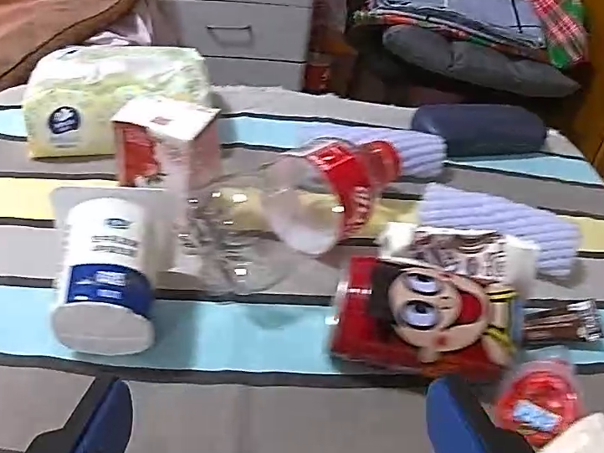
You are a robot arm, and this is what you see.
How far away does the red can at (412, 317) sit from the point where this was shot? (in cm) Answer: 20.9 cm
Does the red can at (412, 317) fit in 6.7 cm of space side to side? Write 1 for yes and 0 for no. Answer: 1
